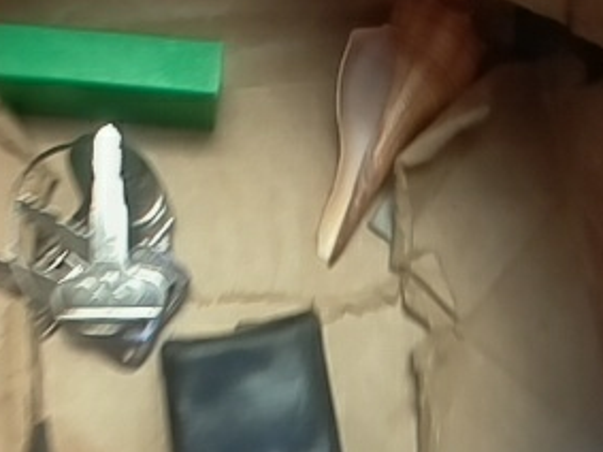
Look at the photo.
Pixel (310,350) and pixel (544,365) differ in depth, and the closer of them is pixel (310,350).
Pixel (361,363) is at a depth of 192 mm.
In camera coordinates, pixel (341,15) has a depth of 210 mm.
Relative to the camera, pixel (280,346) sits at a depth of 169 mm.
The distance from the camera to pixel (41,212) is 183 mm.
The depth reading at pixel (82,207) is 188 mm.
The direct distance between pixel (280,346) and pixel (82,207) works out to 67 mm.
